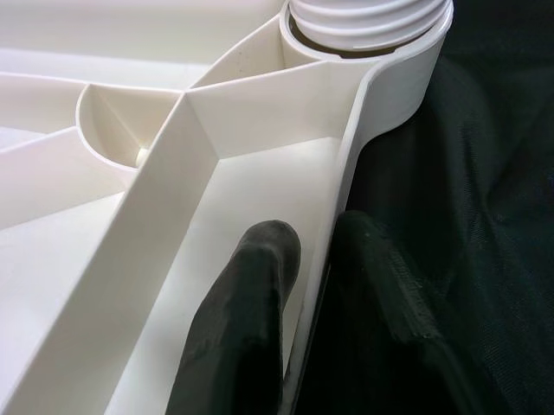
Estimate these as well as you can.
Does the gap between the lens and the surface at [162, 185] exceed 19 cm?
Nope
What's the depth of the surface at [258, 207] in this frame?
It's 14.0 cm away.
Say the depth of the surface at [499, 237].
I'd say 10.6 cm.
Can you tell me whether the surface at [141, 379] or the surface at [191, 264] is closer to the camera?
I'd say the surface at [141, 379].
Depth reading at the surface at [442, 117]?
Estimated at 13.6 cm.
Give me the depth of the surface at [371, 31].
I'd say 10.5 cm.
